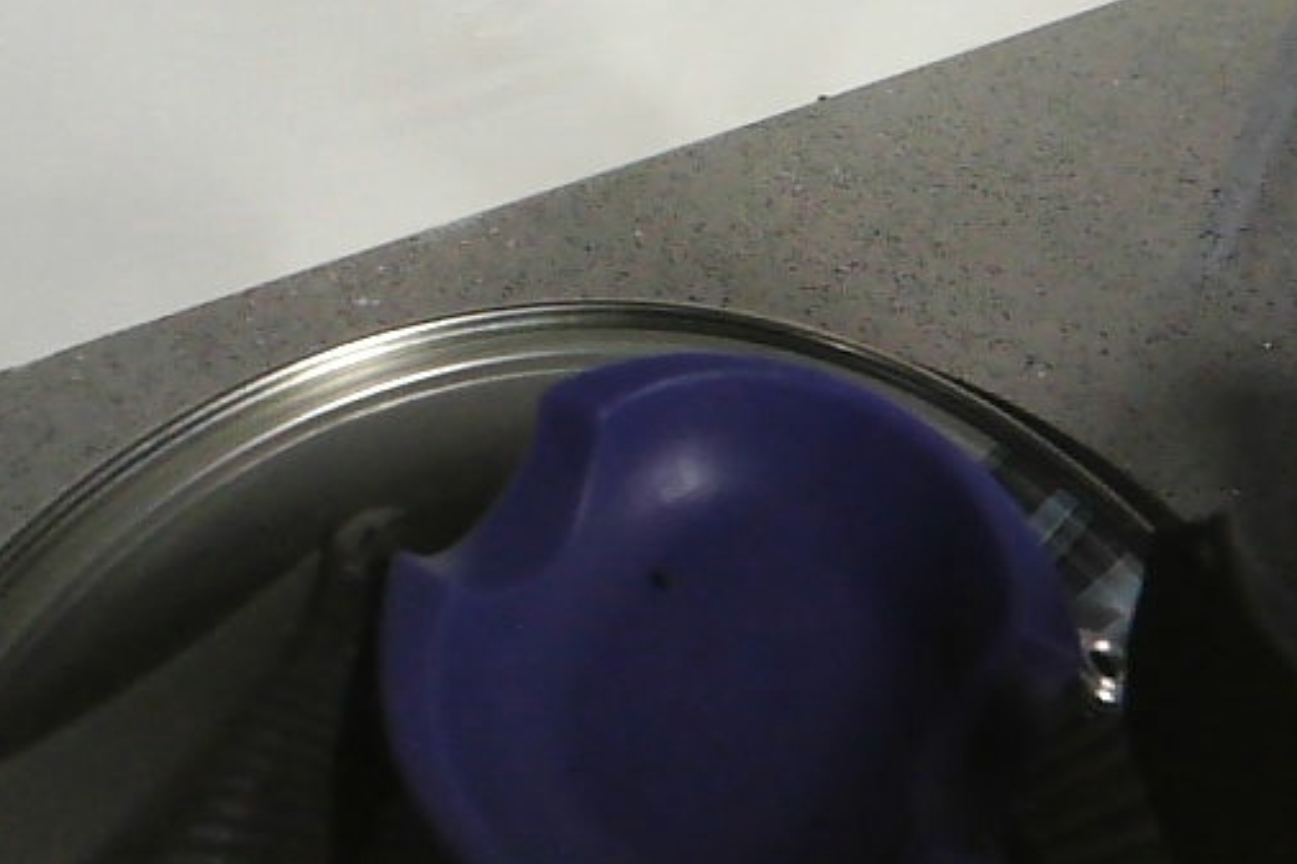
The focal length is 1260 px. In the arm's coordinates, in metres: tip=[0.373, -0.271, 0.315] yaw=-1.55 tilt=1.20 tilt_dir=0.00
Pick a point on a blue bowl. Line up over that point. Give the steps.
Blue bowl: at (734, 665)
Where the gripper would land: (784, 620)
Gap right in the picture ≈ -0.005 m
Gap up in the picture ≈ -0.005 m
Picture right, in the arm's axes = (cos(yaw), sin(yaw)) = (cos(-1.55), sin(-1.55)) = (0.021, -1.000)
Picture up, in the arm's axes = (-sin(yaw), cos(yaw)) = (1.000, 0.021)
Move = gap right · picture right + gap up · picture up = -0.005 · (0.021, -1.000) + (-0.005) · (1.000, 0.021) = (-0.005, 0.005) m
Target = tip + move = (0.373, -0.271) + (-0.005, 0.005) = (0.368, -0.266) m
Length of the move = √((-0.005)² + 0.005²) = 0.007 m
Lined up before the move (within 0.02 m)? 0.007 < 0.02, so yes
